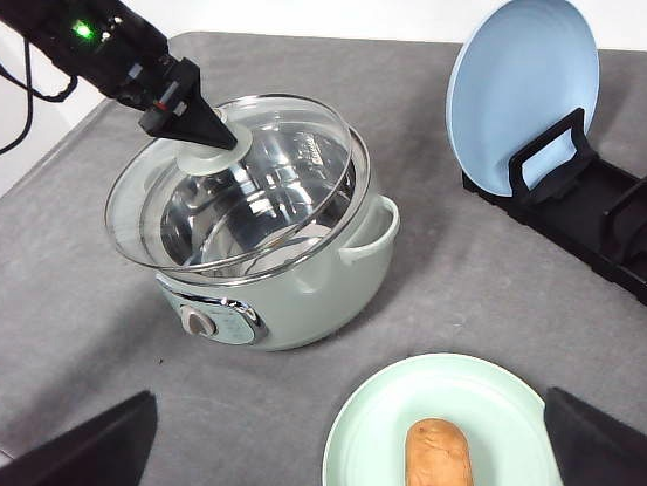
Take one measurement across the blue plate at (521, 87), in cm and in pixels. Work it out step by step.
Physical size ≈ 19.1 cm
Opposite edges: (451, 147), (588, 28)
Size in pixels = √((588 - 451)² + (147 - 28)²) = 181 px
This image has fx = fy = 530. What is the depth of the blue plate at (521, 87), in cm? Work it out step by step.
Distance = focal length × physical size / size in pixels = 530 × 19.1 / 181 = 55.9 cm
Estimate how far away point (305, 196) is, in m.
0.61
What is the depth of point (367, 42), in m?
0.89
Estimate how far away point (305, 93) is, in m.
0.84
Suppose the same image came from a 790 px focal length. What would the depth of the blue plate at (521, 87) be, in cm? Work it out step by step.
Distance = focal length × physical size / size in pixels = 790 × 19.1 / 181 = 83.4 cm
